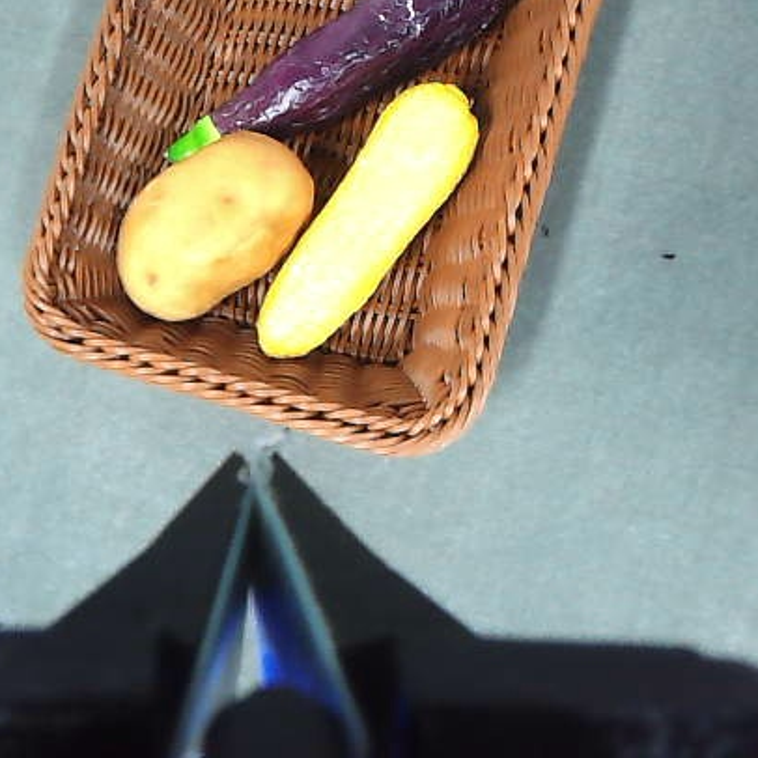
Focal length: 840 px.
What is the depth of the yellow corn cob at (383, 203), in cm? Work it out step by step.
Physical size ~ 13.1 cm
Edge pixels: (284, 356), (457, 90)
Size in the image = sqrt((457 - 284)**2 + (356 - 90)**2) = 317 px
Depth = focal length * physical size / size in the image = 840 * 13.1 / 317 = 34.7 cm
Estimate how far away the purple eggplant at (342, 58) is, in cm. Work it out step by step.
Physical size ~ 3.6 cm
Edge pixels: (321, 27), (369, 96)
Size in the image = sqrt((369 - 321)**2 + (96 - 27)**2) = 84 px
Depth = focal length * physical size / size in the image = 840 * 3.6 / 84 = 36.0 cm
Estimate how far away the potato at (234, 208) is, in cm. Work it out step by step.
Physical size ~ 9.1 cm
Edge pixels: (122, 281), (304, 164)
Size in the image = sqrt((304 - 122)**2 + (281 - 164)**2) = 216 px
Depth = focal length * physical size / size in the image = 840 * 9.1 / 216 = 35.4 cm
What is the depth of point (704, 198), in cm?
37.9
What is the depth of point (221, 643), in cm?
8.8
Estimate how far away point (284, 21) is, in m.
0.411
